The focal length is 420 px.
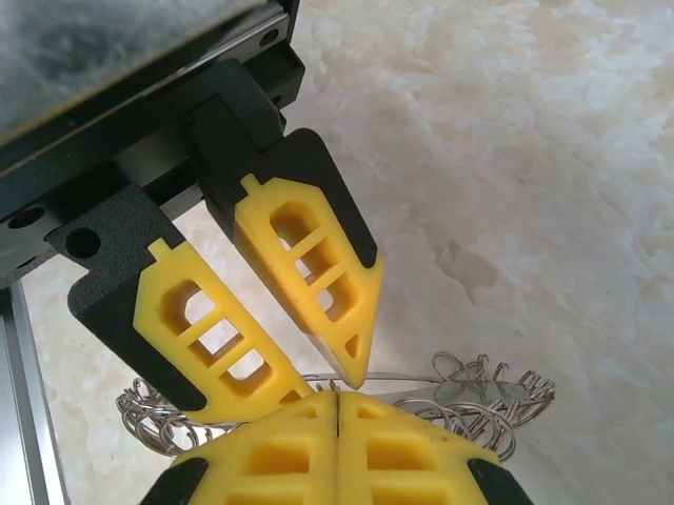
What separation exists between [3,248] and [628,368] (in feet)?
0.905

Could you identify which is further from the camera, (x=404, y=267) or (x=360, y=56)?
(x=360, y=56)

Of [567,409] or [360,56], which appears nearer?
[567,409]

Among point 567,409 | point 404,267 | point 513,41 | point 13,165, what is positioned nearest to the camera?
point 13,165

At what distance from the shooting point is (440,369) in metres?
0.241

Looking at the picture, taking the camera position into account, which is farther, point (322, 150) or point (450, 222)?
point (450, 222)

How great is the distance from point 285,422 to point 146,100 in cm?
7.1

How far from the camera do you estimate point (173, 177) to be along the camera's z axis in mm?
122

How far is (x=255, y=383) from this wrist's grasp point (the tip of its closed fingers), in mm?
25

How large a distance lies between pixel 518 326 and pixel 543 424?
0.054 metres

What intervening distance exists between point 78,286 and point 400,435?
70mm

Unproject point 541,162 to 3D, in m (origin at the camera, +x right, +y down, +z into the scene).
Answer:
(0.144, -0.066, 0.289)

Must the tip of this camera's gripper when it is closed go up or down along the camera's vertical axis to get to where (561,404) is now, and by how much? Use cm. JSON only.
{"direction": "down", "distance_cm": 4.5}

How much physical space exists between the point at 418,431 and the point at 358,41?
377mm

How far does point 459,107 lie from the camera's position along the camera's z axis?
322mm

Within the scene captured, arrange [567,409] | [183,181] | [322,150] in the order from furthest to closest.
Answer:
[567,409] > [183,181] > [322,150]

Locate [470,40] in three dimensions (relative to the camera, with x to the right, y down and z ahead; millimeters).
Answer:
(114, -185, 351)

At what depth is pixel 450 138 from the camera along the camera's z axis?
31.0cm

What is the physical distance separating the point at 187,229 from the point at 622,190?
304 millimetres

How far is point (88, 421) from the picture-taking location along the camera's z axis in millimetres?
259

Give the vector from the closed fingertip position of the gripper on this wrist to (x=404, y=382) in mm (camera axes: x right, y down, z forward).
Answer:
(39, 38, 147)

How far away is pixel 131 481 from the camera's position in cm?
24.0

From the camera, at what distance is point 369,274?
0.113 m

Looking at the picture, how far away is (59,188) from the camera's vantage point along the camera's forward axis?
0.082 metres

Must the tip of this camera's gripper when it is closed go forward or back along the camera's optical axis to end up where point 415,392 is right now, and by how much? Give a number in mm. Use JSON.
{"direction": "forward", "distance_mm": 144}

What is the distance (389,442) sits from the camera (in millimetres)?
71

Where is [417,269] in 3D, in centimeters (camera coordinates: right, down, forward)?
(5.2, 0.8, 27.0)
